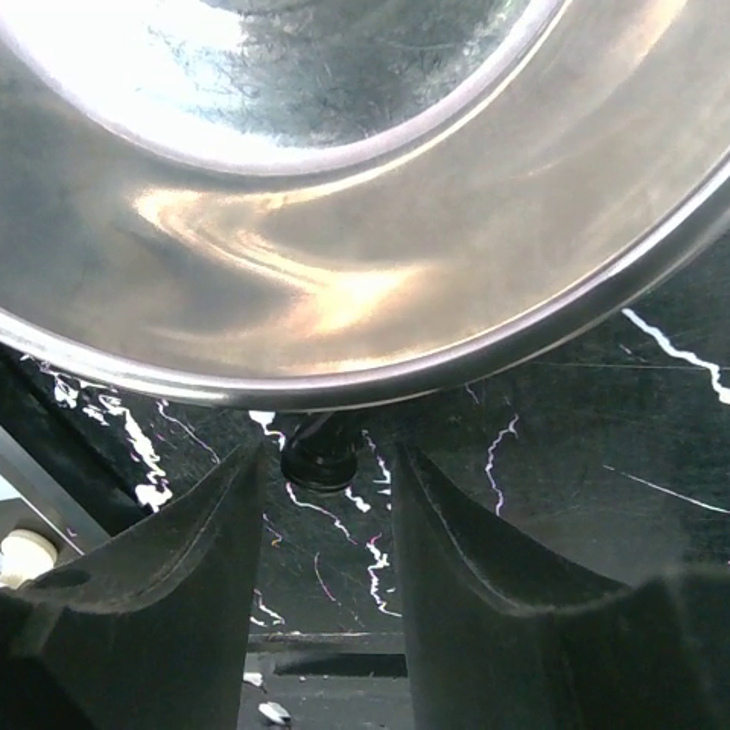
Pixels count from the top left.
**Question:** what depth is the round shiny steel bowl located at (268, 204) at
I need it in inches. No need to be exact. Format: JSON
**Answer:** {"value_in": 4}

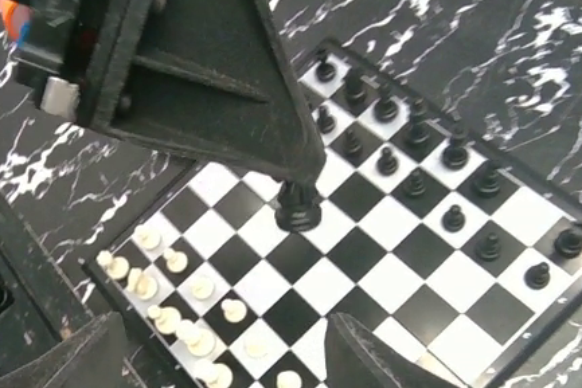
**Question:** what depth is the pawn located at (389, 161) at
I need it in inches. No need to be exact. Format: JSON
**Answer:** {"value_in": 17}

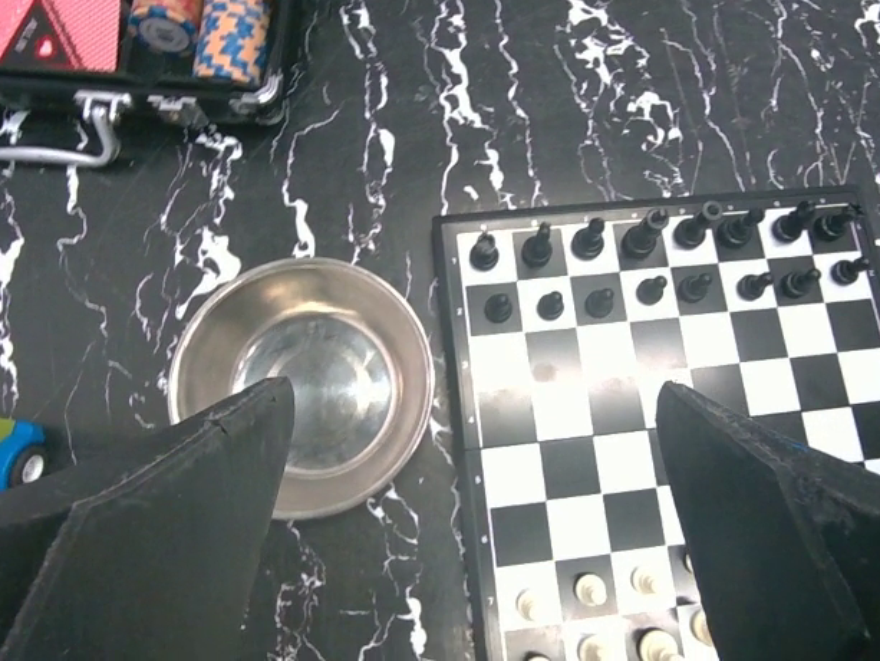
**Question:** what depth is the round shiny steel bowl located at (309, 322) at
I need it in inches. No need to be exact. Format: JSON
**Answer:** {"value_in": 15}

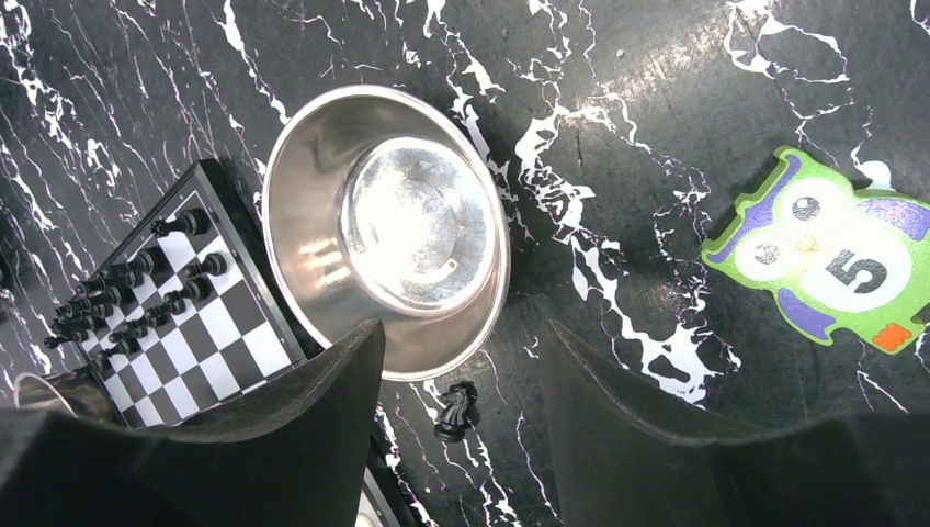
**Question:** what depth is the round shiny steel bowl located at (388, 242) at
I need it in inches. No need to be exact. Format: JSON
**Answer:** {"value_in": 10}

